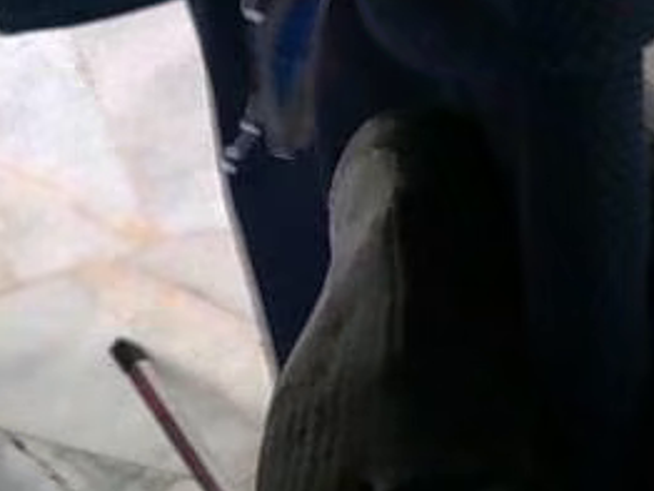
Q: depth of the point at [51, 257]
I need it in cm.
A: 101.3 cm
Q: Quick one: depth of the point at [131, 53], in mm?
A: 900 mm
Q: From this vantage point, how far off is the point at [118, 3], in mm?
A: 71 mm
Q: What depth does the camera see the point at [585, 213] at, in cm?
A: 5.7 cm
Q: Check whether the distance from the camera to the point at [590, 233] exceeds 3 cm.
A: yes
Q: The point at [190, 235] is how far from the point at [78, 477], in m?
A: 0.349 m
